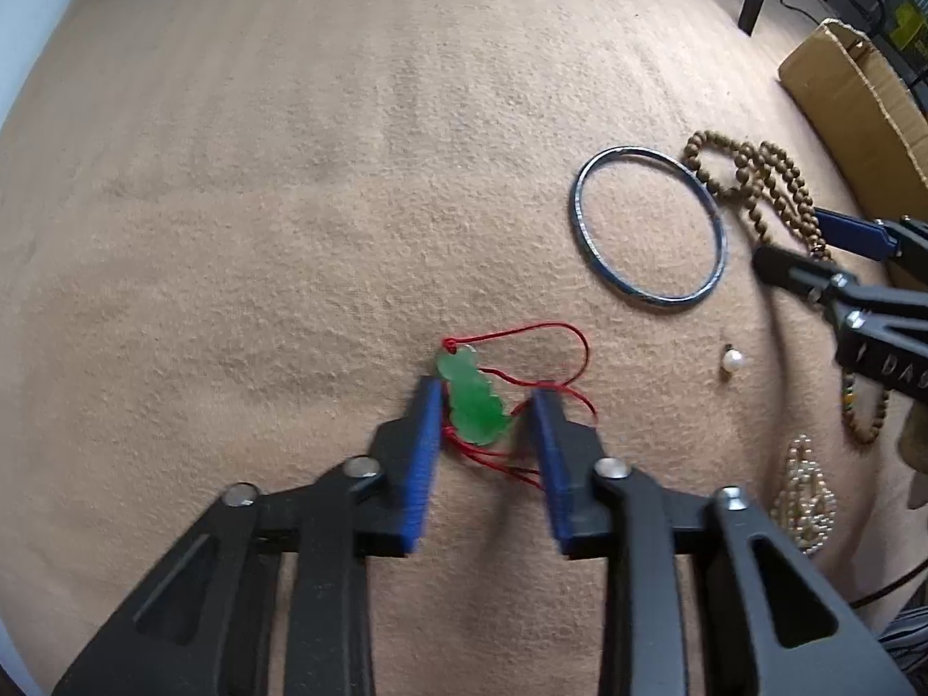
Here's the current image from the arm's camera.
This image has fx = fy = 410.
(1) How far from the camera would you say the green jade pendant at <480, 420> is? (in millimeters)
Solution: It's 115 millimeters away.
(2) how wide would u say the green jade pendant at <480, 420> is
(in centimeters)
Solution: Just about 1.4 centimeters.
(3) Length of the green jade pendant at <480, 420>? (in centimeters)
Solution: I'd say 3.2 centimeters.
